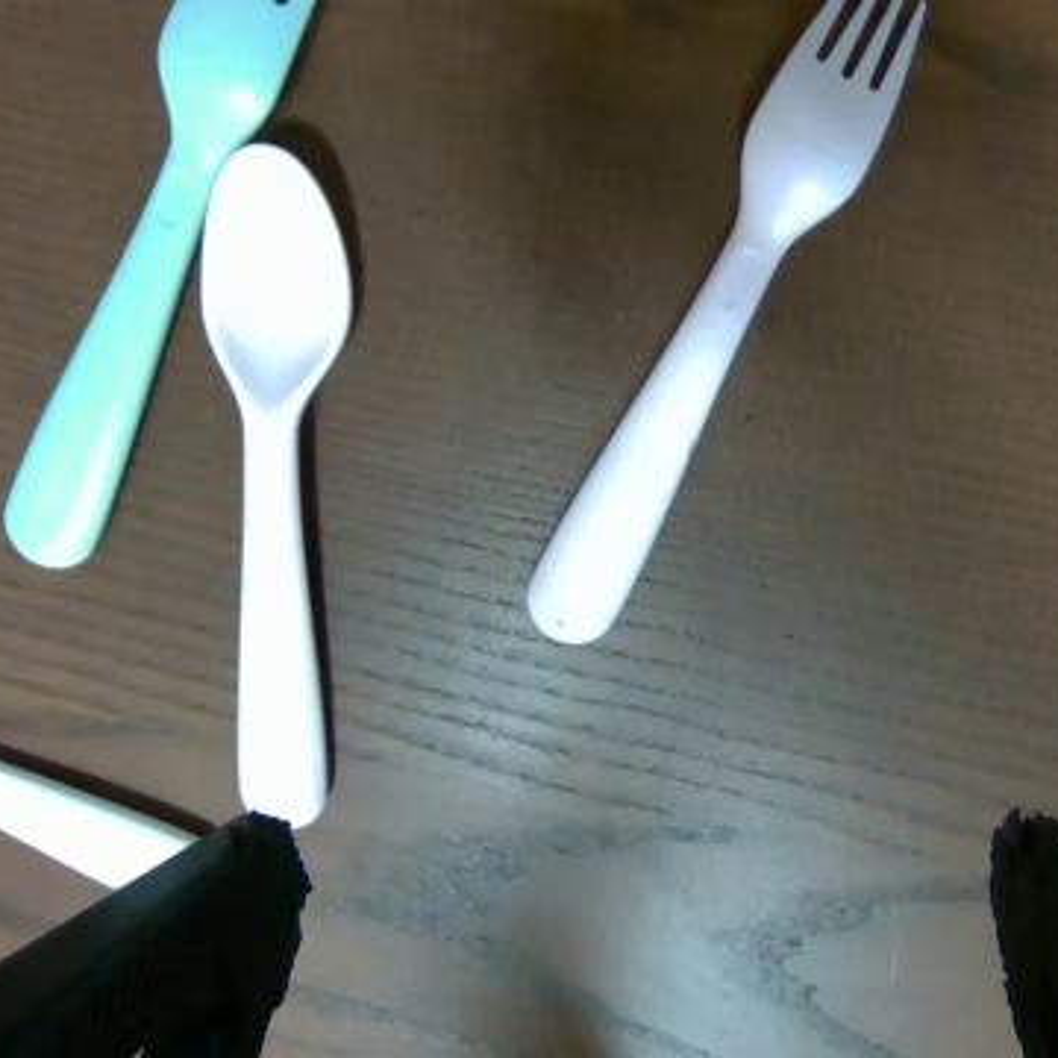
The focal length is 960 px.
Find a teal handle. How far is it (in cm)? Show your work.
Position in the image: (72, 471)
Opposite edges: (36, 563), (191, 160)
Size in the image = sqrt((191 - 36)**2 + (563 - 160)**2) = 432 px
Real size ~ 10.0 cm
Distance = focal length * real size / size in the image = 960 * 10.0 / 432 = 22.2 cm
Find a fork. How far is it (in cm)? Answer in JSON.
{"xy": [821, 119], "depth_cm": 19.3}
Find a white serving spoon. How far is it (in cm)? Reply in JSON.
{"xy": [280, 295], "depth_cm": 20.5}
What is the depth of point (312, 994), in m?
0.26
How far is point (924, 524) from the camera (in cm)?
22.3
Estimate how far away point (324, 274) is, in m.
0.20
